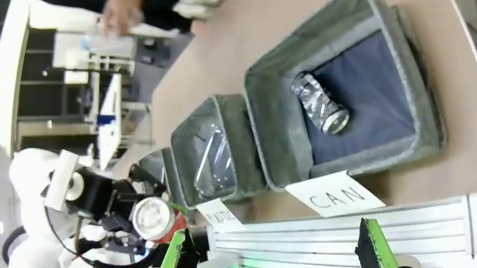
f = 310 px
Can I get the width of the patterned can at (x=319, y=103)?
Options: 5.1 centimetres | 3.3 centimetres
5.1 centimetres
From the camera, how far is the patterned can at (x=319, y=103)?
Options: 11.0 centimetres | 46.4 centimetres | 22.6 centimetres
46.4 centimetres
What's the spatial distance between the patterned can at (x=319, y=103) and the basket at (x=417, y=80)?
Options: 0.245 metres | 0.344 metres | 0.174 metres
0.174 metres
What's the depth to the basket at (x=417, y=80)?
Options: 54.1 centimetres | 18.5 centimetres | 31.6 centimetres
31.6 centimetres
